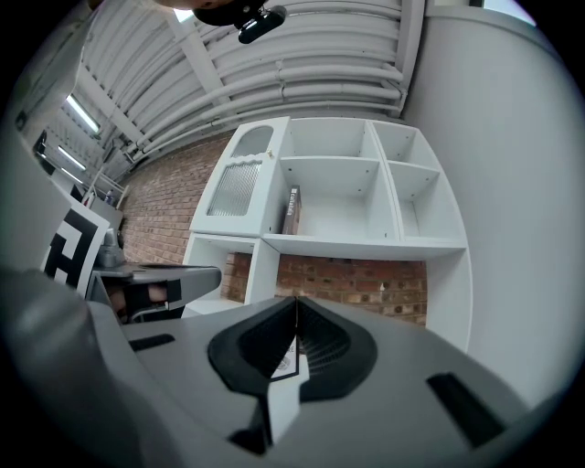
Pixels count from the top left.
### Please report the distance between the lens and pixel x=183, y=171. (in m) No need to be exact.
1.19

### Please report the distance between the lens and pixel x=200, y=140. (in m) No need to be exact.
1.41

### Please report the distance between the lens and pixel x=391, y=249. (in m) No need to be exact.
0.37

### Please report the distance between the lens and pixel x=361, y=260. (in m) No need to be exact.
0.61

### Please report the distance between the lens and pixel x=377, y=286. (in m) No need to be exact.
0.56

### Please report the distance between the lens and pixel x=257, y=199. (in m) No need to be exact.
0.42

